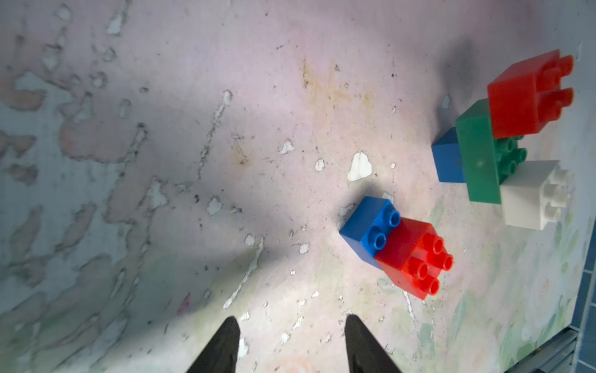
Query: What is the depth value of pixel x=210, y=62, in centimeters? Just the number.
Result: 9.3
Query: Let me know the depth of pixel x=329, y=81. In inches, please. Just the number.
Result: 4.7
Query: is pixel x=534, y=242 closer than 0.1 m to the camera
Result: Nope
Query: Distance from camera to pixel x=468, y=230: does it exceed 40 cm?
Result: Nope
